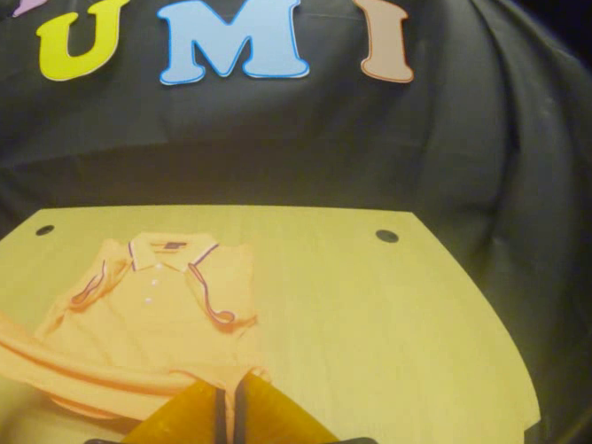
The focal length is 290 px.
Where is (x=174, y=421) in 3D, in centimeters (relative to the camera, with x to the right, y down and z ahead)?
(-3.9, 8.2, 7.1)

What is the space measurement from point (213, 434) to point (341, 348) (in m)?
0.303

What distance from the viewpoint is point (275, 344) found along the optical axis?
335mm

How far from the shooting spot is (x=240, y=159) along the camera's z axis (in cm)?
65.8

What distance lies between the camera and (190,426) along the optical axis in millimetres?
70

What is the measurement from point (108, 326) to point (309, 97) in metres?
0.656

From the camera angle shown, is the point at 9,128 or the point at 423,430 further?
the point at 9,128

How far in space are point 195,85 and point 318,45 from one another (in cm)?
31.3

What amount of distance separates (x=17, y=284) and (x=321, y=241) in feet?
2.071

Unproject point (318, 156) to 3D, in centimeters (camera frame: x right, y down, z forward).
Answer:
(6.1, -18.0, 67.8)

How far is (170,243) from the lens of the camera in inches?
19.89

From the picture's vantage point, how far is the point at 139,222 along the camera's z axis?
0.593 m

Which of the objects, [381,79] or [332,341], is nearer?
[332,341]

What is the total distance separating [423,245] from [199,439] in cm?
60.4

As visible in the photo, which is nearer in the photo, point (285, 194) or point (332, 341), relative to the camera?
point (332, 341)

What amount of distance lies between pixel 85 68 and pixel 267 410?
0.853 meters

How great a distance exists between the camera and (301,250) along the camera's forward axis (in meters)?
0.538

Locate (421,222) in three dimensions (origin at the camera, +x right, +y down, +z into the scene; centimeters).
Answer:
(32.6, -0.8, 68.3)

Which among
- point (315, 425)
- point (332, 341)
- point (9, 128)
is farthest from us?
point (9, 128)

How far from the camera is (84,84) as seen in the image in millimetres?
509

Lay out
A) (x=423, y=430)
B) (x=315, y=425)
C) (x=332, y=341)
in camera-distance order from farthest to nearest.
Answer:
(x=332, y=341), (x=423, y=430), (x=315, y=425)

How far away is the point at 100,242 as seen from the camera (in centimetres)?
49.7

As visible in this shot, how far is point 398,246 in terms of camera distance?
0.570 metres
